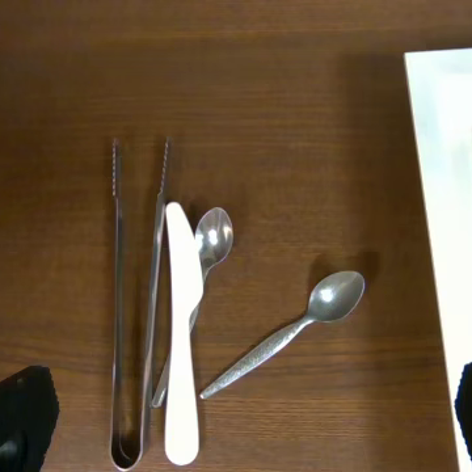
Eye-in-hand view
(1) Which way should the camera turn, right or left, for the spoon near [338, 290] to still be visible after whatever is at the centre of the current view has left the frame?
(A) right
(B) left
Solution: A
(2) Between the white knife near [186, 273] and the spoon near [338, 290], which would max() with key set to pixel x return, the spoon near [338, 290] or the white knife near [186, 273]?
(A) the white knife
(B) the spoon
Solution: B
